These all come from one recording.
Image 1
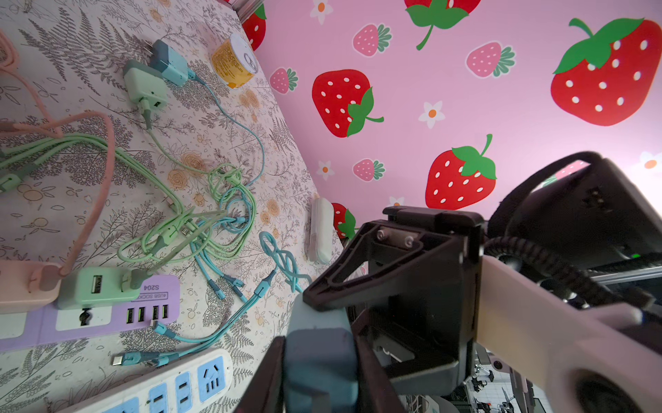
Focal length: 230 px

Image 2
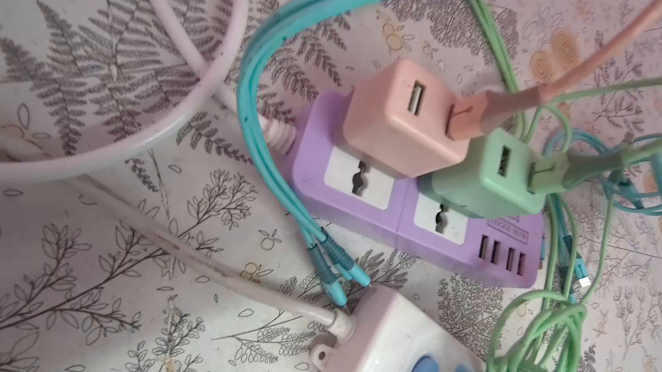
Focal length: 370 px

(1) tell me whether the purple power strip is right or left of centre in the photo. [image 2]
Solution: right
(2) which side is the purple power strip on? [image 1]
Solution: left
